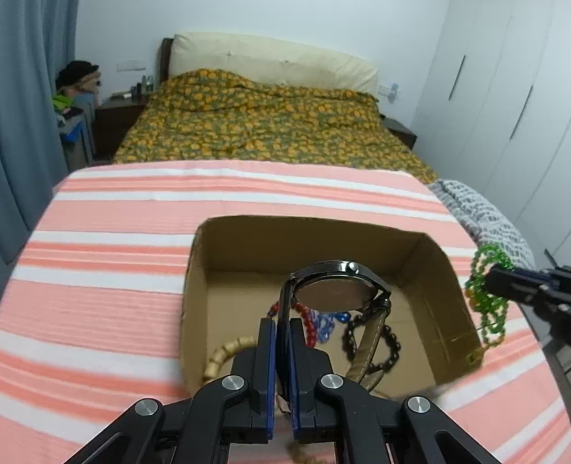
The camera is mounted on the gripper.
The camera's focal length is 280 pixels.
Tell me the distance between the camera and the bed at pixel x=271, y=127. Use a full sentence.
The estimated depth of the bed at pixel x=271, y=127 from the camera is 1570 mm.

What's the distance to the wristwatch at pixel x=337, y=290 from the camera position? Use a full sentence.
The estimated depth of the wristwatch at pixel x=337, y=290 from the camera is 125 mm.

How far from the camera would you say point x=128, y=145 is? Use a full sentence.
The picture puts point x=128, y=145 at a depth of 1122 mm.

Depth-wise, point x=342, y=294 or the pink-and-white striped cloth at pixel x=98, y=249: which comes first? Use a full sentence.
Checking point x=342, y=294 against the pink-and-white striped cloth at pixel x=98, y=249, the one with less depth is point x=342, y=294.

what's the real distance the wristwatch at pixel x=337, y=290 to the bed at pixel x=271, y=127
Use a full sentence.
The distance separating the wristwatch at pixel x=337, y=290 and the bed at pixel x=271, y=127 is roughly 1585 mm.

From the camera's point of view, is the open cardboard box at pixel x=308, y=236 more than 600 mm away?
No.

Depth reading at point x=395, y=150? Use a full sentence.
Relative to the camera, point x=395, y=150 sits at a depth of 1716 mm.

